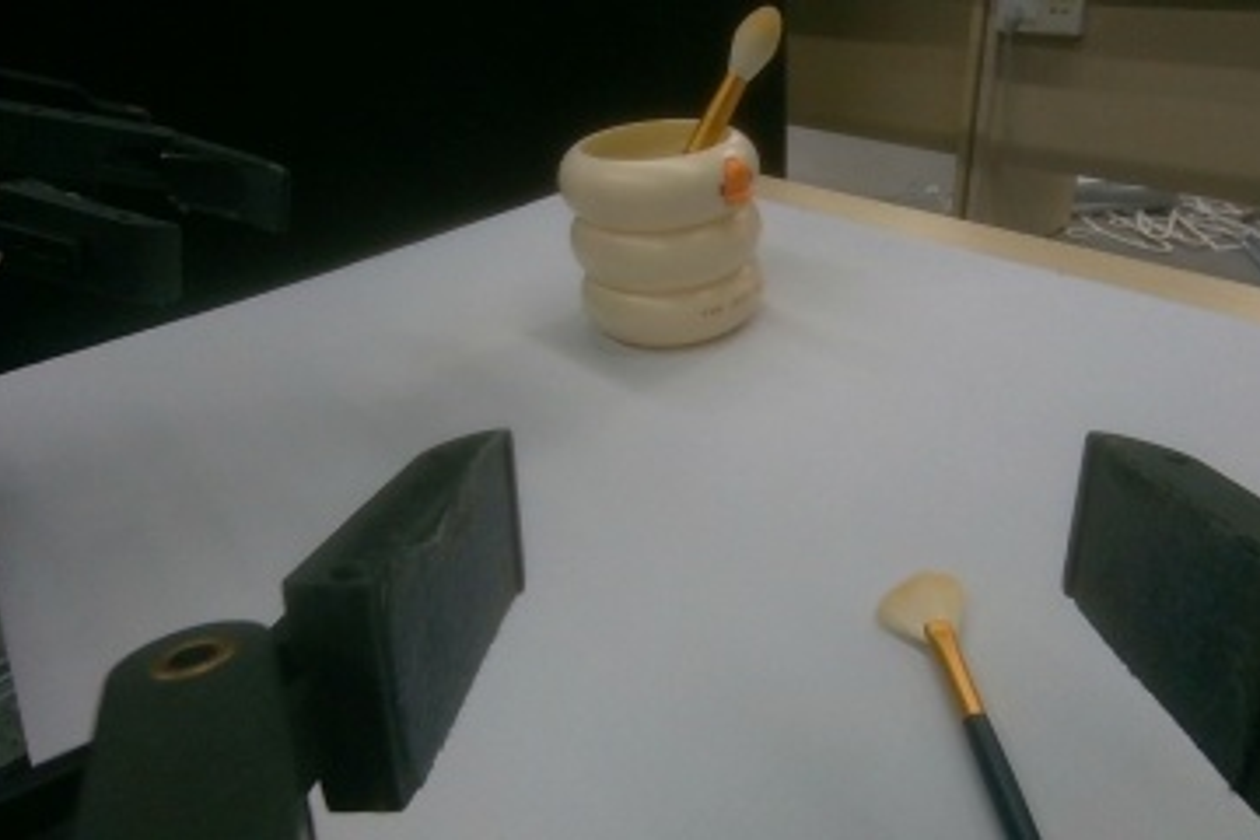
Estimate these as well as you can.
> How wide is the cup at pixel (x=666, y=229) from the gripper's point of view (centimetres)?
9.6 centimetres
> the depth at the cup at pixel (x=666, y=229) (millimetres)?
369 millimetres
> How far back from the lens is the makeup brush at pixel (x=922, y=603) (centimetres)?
24.6 centimetres
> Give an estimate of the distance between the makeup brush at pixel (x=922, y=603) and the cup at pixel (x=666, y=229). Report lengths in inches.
8.5 inches
